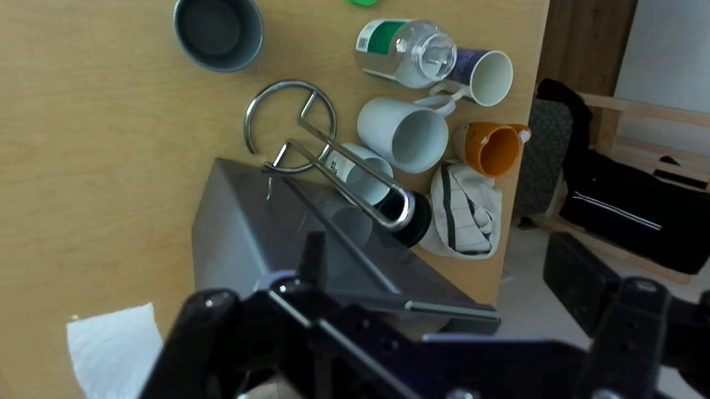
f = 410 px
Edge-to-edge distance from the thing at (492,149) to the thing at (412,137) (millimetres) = 63
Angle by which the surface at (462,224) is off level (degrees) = 15
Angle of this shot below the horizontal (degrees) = 56
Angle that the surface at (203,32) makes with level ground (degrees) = 5
